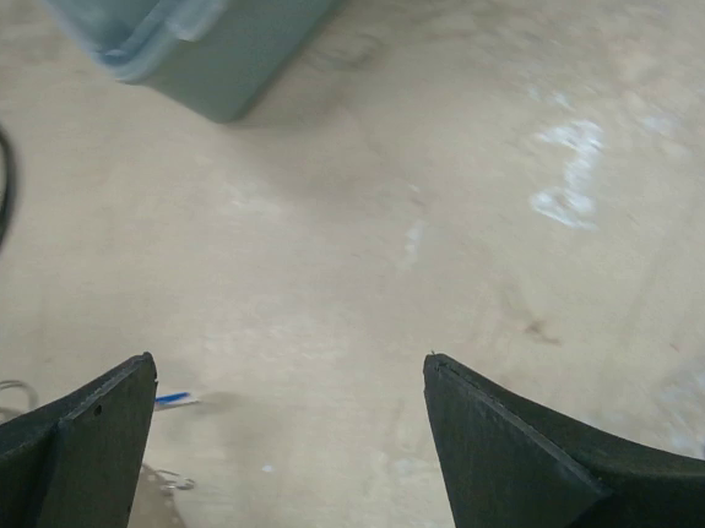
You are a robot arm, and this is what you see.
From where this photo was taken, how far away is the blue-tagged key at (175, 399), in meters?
0.336 meters
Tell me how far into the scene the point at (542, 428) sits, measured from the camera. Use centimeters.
9.8 centimeters
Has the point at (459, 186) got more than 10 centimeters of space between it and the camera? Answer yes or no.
Yes
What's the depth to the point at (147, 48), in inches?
9.8 inches
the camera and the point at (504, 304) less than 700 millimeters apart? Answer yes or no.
Yes
